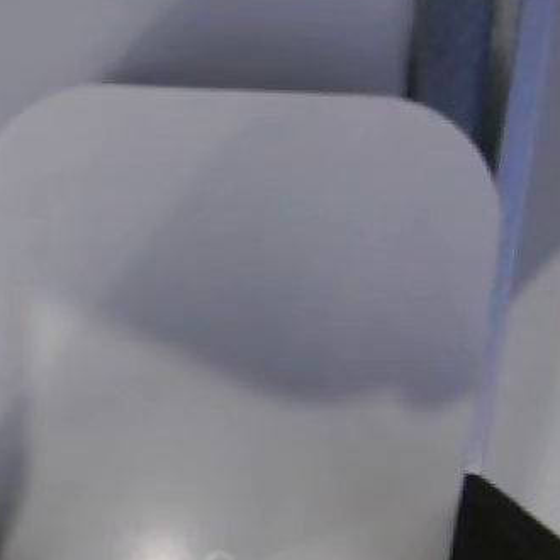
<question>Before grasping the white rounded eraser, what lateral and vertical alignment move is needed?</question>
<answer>0.2cm right, 2.1cm up.</answer>
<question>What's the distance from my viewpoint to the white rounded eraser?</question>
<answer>About 10.3cm.</answer>
